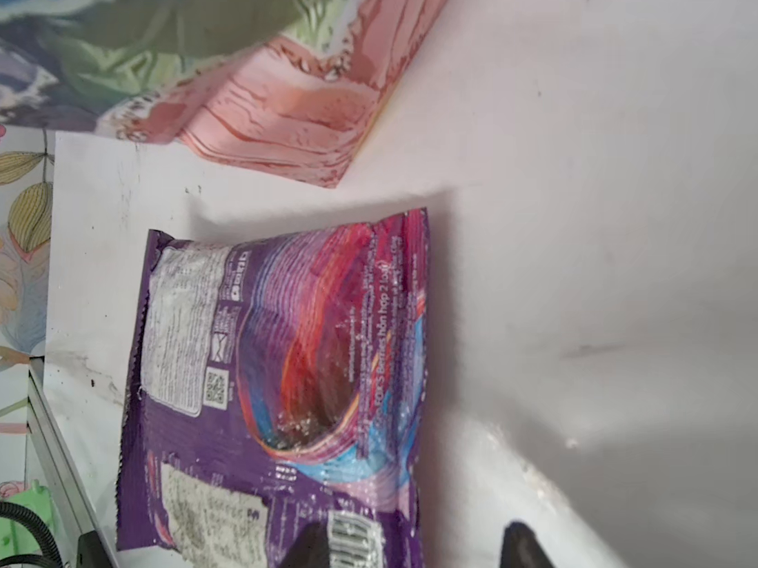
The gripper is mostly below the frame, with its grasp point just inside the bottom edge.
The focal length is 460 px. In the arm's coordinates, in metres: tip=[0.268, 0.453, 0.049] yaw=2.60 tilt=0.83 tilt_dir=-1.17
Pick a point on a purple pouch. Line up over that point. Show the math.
Purple pouch: at (277, 364)
Going straight down, the gripper lands at: (490, 490)
Gap right in the image ≈ -0.061 m
Gap up in the image ≈ 0.026 m
Image right, in the arm's axes = (cos(yaw), sin(yaw)) = (cos(2.60), sin(2.60)) = (-0.857, 0.516)
Image up, in the arm's axes = (-sin(yaw), cos(yaw)) = (-0.516, -0.857)
Move = gap right × image right + gap up × image up = -0.061 × (-0.857, 0.516) + 0.026 × (-0.516, -0.857) = (0.039, -0.054) m
New position = tip + move = (0.268, 0.453) + (0.039, -0.054) = (0.307, 0.399) m
Length of the move = √(0.039² + (-0.054)²) = 0.067 m
Already lined up (within 0.02 m)? 0.067 ≥ 0.02, so no
